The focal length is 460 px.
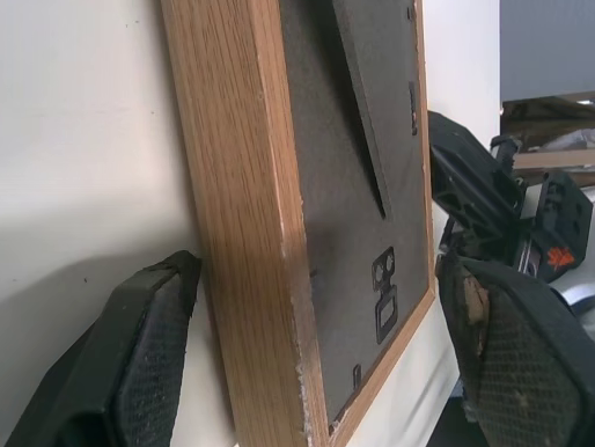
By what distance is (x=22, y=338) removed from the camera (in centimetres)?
7.5

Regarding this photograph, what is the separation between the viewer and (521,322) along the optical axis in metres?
0.07

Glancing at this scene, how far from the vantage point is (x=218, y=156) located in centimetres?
9.0

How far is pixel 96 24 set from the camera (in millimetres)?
84

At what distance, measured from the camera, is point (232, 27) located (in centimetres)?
8.3

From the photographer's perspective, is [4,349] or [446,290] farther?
[446,290]

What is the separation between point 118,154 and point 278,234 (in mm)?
36

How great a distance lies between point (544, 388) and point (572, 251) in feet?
0.55

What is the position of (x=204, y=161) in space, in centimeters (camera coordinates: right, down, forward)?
(-1.9, -1.3, 9.2)

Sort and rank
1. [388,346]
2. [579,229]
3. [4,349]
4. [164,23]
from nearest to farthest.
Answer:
[4,349], [164,23], [388,346], [579,229]

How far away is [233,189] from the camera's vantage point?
9.1 centimetres

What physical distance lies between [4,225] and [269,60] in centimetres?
5.4

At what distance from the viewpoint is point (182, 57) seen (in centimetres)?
8.8

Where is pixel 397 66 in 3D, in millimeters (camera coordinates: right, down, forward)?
(33, -51, 150)

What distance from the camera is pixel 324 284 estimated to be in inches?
4.14

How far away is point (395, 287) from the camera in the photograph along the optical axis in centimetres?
15.9

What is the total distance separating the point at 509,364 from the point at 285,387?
1.84 inches

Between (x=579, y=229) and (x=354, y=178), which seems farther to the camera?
(x=579, y=229)

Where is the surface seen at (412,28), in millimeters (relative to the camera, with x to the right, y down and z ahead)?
(42, -72, 169)

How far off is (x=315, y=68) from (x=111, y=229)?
5.5 cm

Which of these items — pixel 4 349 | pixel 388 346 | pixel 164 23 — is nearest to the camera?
pixel 4 349

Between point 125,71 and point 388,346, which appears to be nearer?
point 125,71
